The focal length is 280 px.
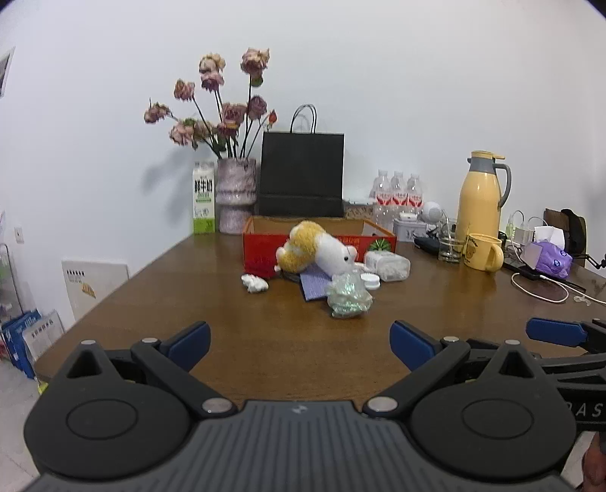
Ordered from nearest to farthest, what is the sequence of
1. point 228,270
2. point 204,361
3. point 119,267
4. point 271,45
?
point 204,361
point 228,270
point 271,45
point 119,267

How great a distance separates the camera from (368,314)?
0.400m

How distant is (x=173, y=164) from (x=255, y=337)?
83.2cm

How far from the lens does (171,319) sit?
0.360m

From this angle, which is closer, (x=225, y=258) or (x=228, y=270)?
(x=228, y=270)

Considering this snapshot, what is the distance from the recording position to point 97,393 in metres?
0.052

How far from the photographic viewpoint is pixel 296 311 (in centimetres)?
40.6

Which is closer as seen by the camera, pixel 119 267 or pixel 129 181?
pixel 129 181

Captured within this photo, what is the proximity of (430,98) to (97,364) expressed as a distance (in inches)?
45.31

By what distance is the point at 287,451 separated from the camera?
0.045m

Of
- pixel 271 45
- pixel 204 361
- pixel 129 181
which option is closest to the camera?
pixel 204 361

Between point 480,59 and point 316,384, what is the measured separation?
52.34 inches

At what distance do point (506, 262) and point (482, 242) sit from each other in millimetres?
137

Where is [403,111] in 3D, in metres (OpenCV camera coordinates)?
(0.372, -0.514, 0.884)

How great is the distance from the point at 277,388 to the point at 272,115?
0.683 meters

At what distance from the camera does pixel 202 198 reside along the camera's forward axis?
2.833 ft

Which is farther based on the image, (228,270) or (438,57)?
(438,57)

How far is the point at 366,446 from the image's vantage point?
0.149 ft

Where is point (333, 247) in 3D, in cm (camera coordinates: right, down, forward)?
(5.3, -0.9, 46.0)

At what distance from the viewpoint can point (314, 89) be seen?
33.95 inches

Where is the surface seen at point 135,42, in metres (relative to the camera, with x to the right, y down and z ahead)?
(-0.681, -0.866, 0.761)

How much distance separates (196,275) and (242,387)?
0.330 metres

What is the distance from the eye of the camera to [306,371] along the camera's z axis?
27.7 centimetres
